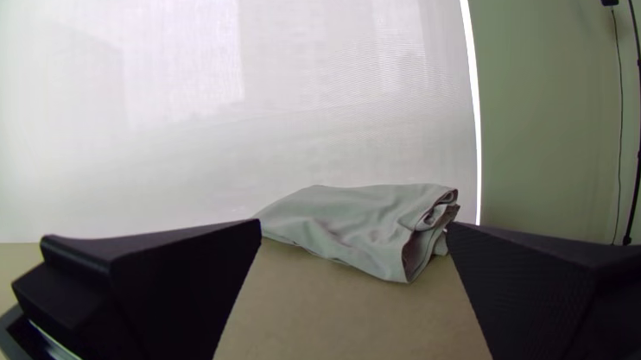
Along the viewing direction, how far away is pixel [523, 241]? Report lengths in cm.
Roughly 5.9 centimetres
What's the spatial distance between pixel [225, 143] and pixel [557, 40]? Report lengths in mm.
Roughly 766 millimetres
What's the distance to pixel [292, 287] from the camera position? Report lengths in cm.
Roughly 33.6 centimetres
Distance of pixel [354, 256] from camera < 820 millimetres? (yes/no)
Yes
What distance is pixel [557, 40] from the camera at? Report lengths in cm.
Roughly 45.7 centimetres
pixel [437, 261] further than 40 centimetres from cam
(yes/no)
No
